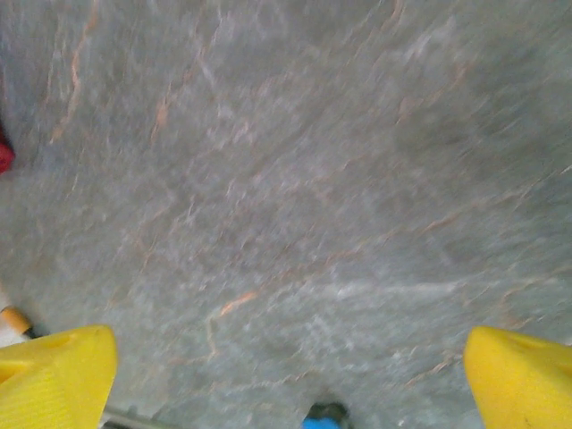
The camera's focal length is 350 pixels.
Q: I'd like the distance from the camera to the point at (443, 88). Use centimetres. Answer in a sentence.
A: From where the picture was taken, the point at (443, 88) is about 17.9 centimetres away.
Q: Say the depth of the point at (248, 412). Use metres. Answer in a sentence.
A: Seen from the camera, the point at (248, 412) lies at a depth of 0.363 metres.
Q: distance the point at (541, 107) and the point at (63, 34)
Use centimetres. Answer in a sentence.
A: In the real scene, the point at (541, 107) and the point at (63, 34) are separated by 37.2 centimetres, point to point.
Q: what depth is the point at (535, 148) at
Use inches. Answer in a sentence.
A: The camera is separated from the point at (535, 148) by 6.6 inches.
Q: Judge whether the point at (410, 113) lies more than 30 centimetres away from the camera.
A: no
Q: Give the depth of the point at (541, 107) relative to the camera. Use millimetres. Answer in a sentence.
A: The z-distance from the camera to the point at (541, 107) is 162 millimetres.
